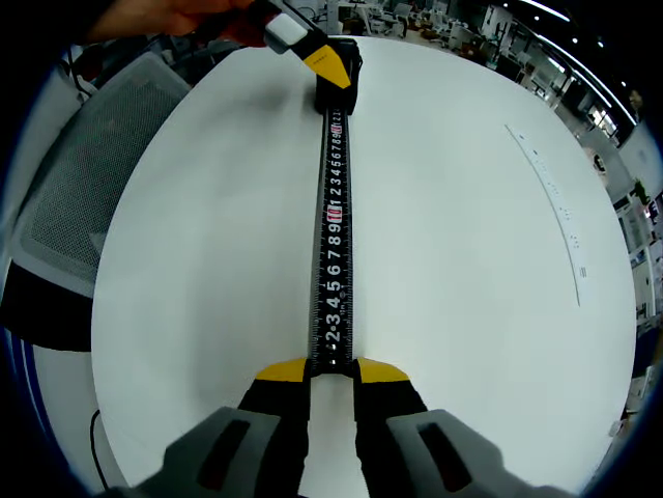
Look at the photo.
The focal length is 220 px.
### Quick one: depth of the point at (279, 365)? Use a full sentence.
From where the picture was taken, the point at (279, 365) is about 0.092 m away.

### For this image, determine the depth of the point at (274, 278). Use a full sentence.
The distance from the camera to the point at (274, 278) is 0.146 m.

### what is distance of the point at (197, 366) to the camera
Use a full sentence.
Relative to the camera, the point at (197, 366) sits at a depth of 0.123 m.

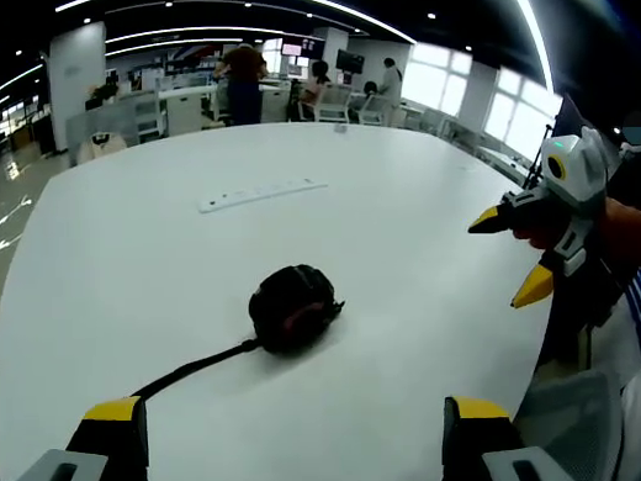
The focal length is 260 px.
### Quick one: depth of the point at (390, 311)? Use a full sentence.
From where the picture was taken, the point at (390, 311) is about 0.330 m away.

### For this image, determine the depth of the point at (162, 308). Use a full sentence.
The distance from the camera to the point at (162, 308) is 0.268 m.

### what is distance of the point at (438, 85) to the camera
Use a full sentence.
Relative to the camera, the point at (438, 85) sits at a depth of 4.529 m.

